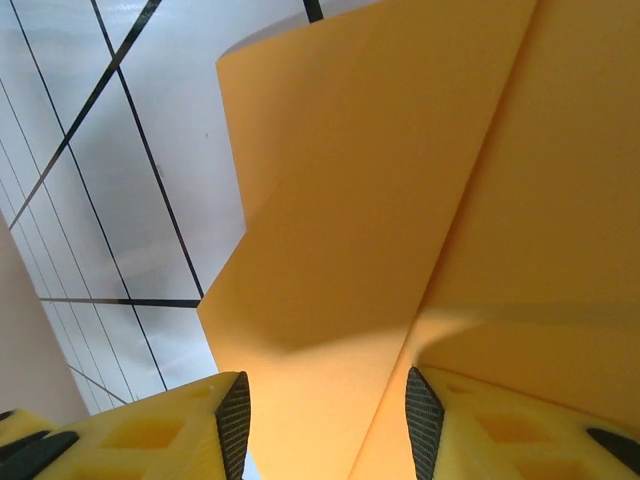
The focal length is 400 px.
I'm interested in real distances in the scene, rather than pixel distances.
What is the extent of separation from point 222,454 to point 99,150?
172 millimetres

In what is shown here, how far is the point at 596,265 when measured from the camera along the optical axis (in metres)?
0.060

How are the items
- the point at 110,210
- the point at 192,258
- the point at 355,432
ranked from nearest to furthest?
1. the point at 355,432
2. the point at 192,258
3. the point at 110,210

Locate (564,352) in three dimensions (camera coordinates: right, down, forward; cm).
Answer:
(4.2, 1.9, 6.8)

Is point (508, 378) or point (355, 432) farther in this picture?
point (355, 432)

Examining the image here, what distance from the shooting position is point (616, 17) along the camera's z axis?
5.0 cm

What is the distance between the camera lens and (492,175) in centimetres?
6.7

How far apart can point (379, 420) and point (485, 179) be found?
70 millimetres

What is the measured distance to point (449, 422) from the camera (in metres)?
0.066

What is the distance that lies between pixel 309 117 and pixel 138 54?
0.279 feet

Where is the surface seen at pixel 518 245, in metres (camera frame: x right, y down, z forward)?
(0.034, 0.000, 0.067)

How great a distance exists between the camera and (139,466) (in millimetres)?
55

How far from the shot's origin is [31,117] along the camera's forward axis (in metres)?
0.261

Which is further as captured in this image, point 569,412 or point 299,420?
point 299,420

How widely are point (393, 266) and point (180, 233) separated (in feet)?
0.339

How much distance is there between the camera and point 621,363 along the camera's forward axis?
62 millimetres

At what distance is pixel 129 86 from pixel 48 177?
7.21 inches

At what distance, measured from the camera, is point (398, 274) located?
84 millimetres

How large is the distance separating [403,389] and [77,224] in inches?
10.14

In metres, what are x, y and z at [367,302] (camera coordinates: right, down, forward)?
(0.011, 0.013, 0.091)

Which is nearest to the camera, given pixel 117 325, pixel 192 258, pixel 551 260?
pixel 551 260

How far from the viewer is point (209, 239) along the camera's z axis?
14.3 centimetres

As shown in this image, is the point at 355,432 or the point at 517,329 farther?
the point at 355,432
